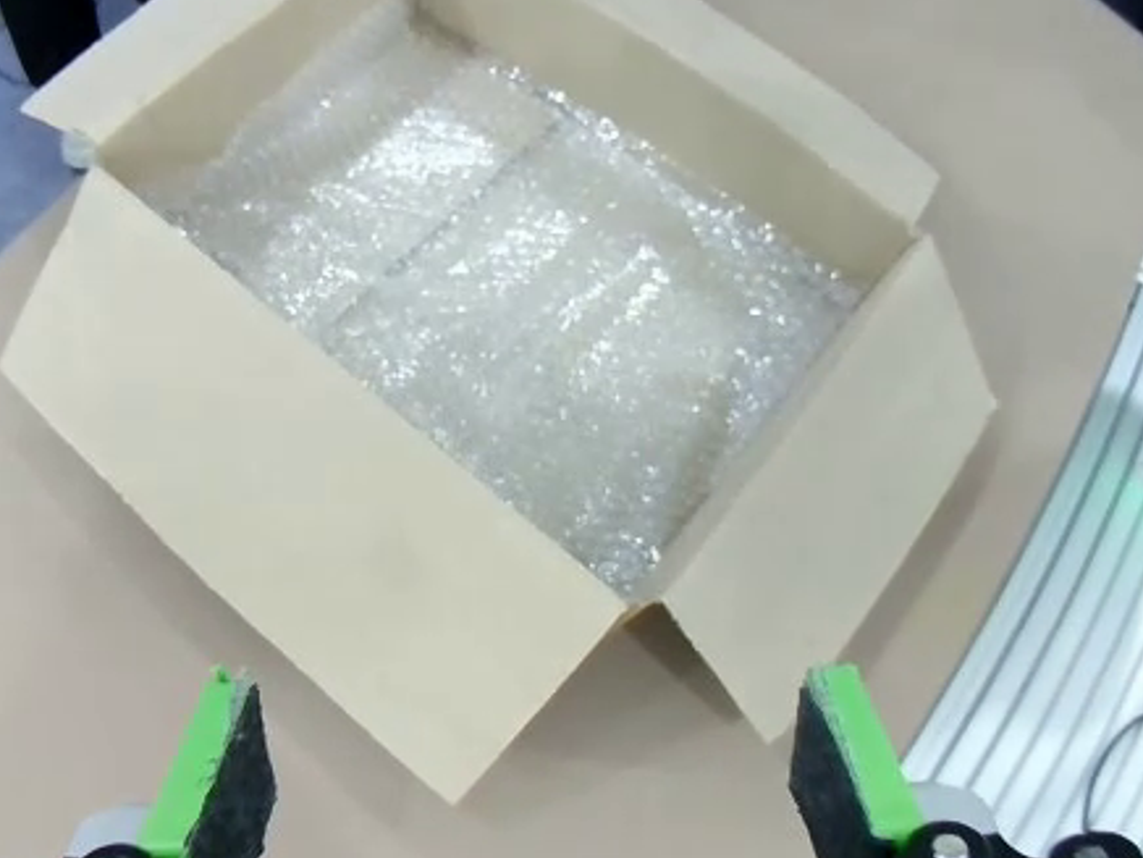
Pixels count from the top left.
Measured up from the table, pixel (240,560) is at 4cm.
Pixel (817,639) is 5cm above the table.
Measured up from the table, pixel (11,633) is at 0cm.
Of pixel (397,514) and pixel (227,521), pixel (397,514) is higher.
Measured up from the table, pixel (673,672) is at 0cm.
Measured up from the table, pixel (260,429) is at 8cm.
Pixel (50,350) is 5cm above the table.
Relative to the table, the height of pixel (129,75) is 8cm.
